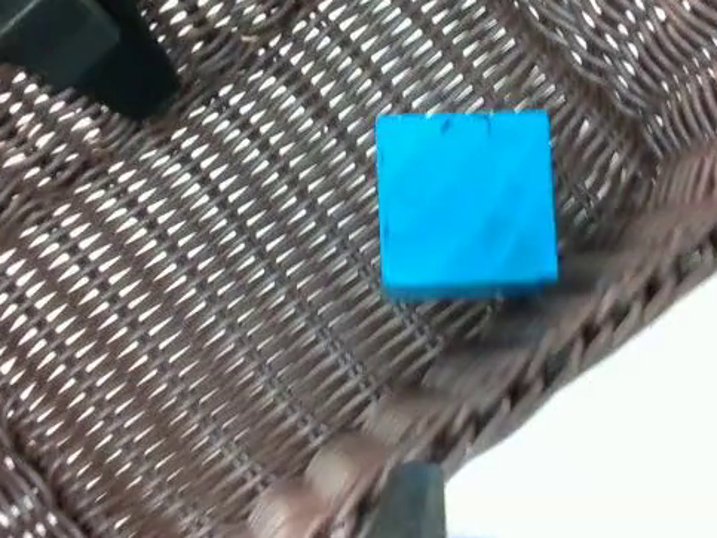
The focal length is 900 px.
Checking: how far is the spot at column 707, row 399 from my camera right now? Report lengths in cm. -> I'd say 39.3 centimetres.
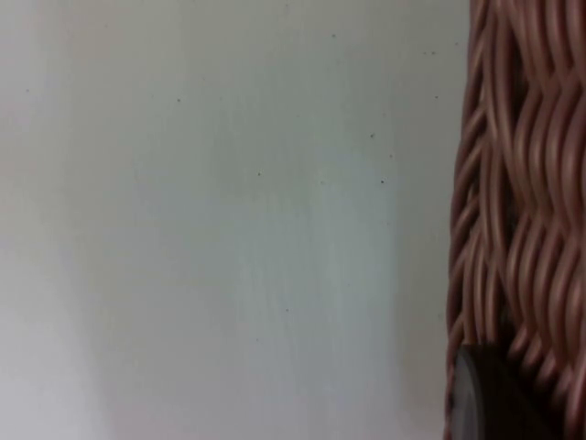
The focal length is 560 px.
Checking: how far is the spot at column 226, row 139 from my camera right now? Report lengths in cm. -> I'd say 22.0 centimetres.
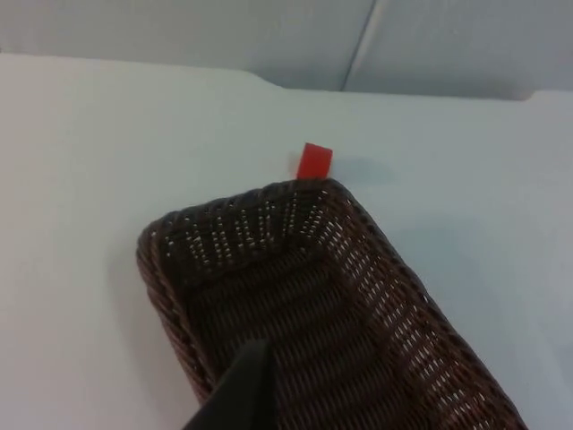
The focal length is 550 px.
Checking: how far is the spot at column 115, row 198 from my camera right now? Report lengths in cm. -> I'd say 49.9 centimetres.
